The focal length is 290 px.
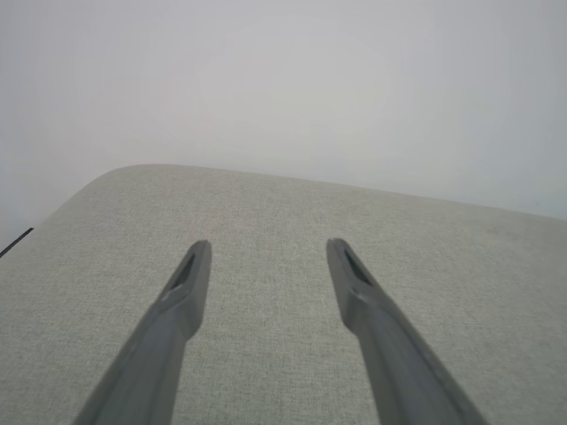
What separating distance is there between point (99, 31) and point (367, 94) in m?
0.494

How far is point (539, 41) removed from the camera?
494 mm

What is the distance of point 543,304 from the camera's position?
11.32 inches

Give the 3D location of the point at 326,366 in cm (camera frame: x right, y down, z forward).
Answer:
(3.1, 11.1, 21.2)

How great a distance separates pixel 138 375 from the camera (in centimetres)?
6.1

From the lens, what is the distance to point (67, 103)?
53.7 centimetres

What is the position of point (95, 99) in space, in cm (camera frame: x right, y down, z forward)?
(-36.7, -22.1, 53.4)

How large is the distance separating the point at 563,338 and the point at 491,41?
1.600 ft

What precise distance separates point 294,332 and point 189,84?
482 millimetres

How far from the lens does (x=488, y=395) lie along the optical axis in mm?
211

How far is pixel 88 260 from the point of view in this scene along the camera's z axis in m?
0.273

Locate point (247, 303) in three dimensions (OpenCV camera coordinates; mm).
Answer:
(-31, 76, 245)

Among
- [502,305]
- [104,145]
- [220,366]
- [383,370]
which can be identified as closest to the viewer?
[383,370]

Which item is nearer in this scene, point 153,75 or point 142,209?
point 142,209

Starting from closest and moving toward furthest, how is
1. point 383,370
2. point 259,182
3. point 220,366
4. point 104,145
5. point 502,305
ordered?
1. point 383,370
2. point 220,366
3. point 502,305
4. point 259,182
5. point 104,145

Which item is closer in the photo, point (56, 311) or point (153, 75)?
point (56, 311)

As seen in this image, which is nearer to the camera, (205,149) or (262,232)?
(262,232)

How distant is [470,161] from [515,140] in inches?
3.75

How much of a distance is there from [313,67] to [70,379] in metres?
0.536

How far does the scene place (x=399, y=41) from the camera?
1.615 ft

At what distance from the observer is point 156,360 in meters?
0.067

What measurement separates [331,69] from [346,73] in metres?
0.029

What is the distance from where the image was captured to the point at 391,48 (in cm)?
50.0
